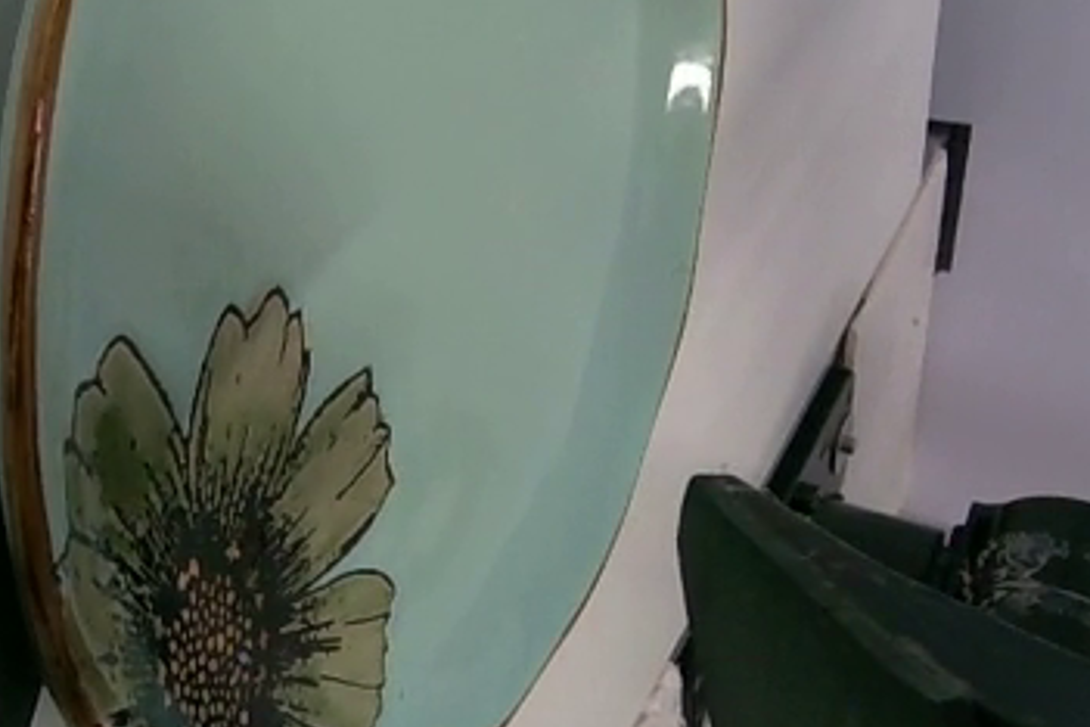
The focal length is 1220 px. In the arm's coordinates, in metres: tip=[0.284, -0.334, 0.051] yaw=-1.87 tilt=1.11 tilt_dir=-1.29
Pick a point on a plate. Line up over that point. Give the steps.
Plate: at (395, 122)
Going straight down, the gripper lands at: (207, 449)
Gap right in the picture ~ 0.050 m
Gap up in the picture ~ 0.036 m
Picture right, in the arm's axes = (cos(yaw), sin(yaw)) = (cos(-1.87), sin(-1.87)) = (-0.295, -0.956)
Picture up, in the arm's axes = (-sin(yaw), cos(yaw)) = (0.956, -0.295)
Move = gap right * picture right + gap up * picture up = 0.050 * (-0.295, -0.956) + 0.036 * (0.956, -0.295) = (0.020, -0.058) m
New position = tip + move = (0.284, -0.334) + (0.020, -0.058) = (0.304, -0.392) m
Distance to move = sqrt(0.020**2 + (-0.058)**2) = 0.061 m
Lined up to begin with (within 0.02 m)? 0.061 >= 0.02, so no
